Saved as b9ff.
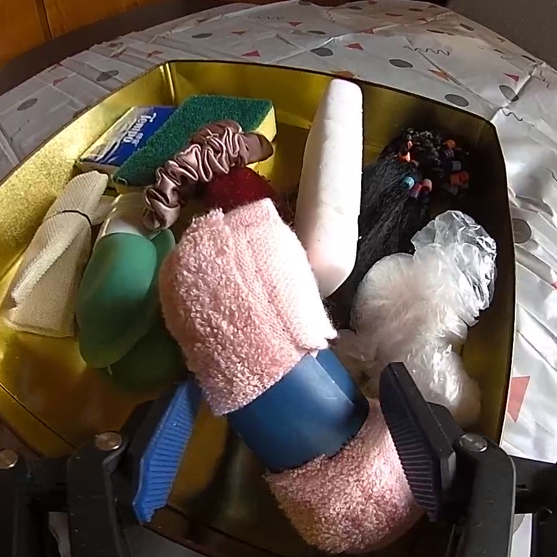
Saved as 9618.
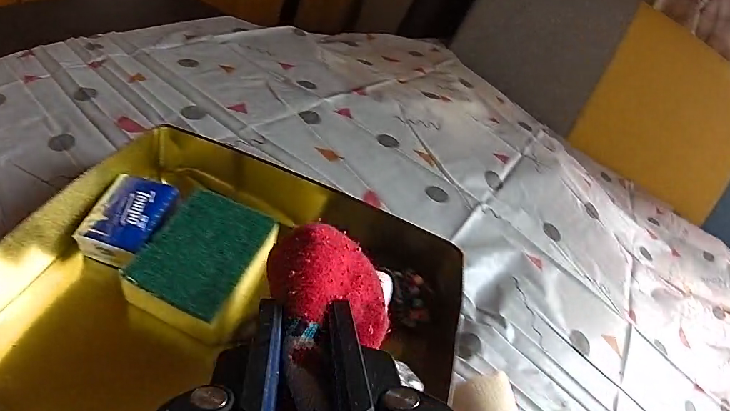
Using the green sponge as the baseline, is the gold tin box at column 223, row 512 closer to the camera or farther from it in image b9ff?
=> closer
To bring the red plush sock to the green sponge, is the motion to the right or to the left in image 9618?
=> left
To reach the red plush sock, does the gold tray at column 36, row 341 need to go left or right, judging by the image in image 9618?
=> right
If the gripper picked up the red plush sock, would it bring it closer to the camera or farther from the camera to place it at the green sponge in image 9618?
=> farther
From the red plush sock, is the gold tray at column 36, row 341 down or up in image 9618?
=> down
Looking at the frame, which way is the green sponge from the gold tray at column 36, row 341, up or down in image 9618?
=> up
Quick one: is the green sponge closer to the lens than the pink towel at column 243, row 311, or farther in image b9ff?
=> farther
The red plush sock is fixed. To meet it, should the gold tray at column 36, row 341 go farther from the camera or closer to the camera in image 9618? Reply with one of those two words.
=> closer
